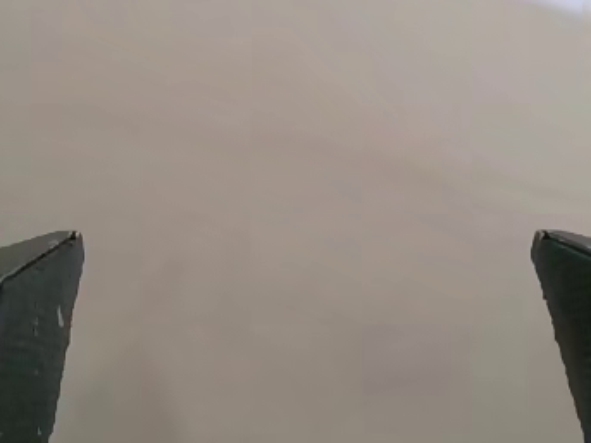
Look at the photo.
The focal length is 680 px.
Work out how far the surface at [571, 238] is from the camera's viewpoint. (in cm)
I'd estimate 9.8 cm.
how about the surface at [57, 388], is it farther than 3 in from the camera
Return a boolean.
True
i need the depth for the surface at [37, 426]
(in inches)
3.2 in or so.
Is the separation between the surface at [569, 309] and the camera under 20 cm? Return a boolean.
True
